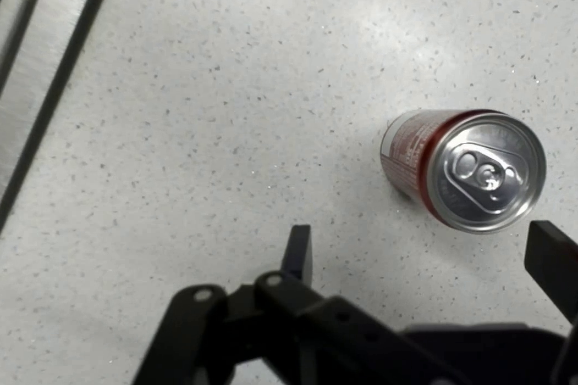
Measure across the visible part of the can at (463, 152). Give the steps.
Actual span ≈ 5.4 cm
Edge pixels: (463, 110), (463, 230)
Span in the image = 230 − 110 = 120 px
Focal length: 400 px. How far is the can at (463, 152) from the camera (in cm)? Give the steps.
Distance = focal length × actual span / span in the image = 400 × 5.4 / 120 = 18.0 cm
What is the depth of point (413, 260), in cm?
29.2
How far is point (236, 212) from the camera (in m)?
0.27
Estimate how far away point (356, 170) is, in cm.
27.4
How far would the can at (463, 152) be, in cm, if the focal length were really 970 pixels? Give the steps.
Distance = focal length × actual span / span in the image = 970 × 5.4 / 120 = 43.6 cm
